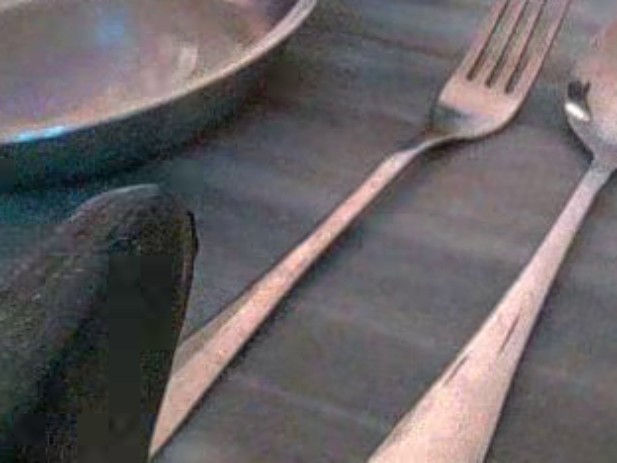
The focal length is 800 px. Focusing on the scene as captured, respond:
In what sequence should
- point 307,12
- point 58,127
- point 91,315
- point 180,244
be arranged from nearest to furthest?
point 91,315, point 180,244, point 58,127, point 307,12

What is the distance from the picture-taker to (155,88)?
0.247 meters

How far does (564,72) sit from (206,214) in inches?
4.67

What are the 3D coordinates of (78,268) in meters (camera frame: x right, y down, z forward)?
(-0.022, 0.003, 0.077)

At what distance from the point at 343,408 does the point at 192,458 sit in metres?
0.030

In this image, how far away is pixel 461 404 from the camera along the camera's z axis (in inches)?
6.07

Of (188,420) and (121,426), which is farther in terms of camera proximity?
(188,420)

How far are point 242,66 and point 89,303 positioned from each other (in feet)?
0.460

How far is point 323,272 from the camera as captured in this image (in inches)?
7.37

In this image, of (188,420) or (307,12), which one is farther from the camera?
(307,12)

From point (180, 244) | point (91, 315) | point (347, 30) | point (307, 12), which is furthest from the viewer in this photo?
point (347, 30)

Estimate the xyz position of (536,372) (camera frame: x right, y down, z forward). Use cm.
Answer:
(4.6, 2.8, 16.0)

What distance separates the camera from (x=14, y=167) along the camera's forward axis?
0.657 ft

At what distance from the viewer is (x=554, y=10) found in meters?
0.266

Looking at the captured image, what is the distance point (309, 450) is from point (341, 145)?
0.095m

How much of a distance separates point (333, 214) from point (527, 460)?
0.252 feet

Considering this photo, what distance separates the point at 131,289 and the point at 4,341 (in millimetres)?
16

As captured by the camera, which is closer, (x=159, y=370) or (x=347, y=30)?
(x=159, y=370)

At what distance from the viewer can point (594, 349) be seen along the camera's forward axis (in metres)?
0.162

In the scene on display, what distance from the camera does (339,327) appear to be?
175 millimetres

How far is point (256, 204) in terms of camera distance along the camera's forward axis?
20.6 cm

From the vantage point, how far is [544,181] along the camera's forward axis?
203 millimetres

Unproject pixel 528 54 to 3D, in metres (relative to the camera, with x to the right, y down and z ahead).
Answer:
(0.069, -0.056, 0.243)
